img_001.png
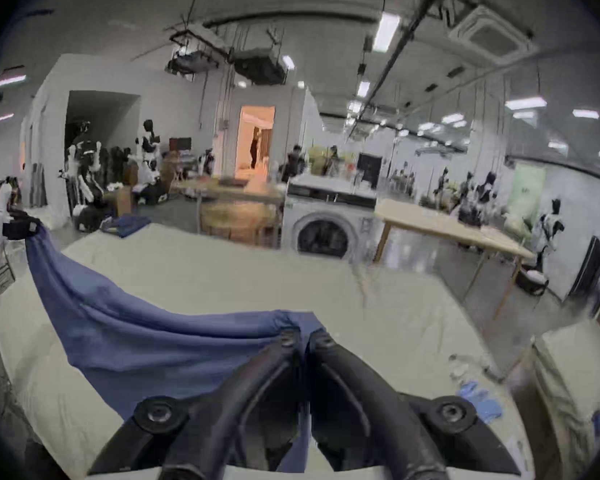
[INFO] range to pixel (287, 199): 130 cm
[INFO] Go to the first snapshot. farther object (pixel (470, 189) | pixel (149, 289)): pixel (470, 189)
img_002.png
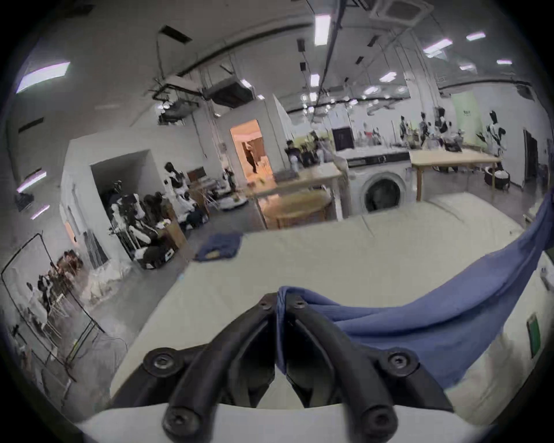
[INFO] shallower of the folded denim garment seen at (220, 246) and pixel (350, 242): pixel (350, 242)
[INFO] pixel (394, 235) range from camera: 70 cm
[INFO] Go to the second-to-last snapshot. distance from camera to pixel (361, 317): 63 cm
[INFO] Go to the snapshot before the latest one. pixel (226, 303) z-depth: 61 cm
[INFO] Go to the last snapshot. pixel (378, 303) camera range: 42 cm
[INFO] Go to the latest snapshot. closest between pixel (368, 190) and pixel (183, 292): pixel (183, 292)
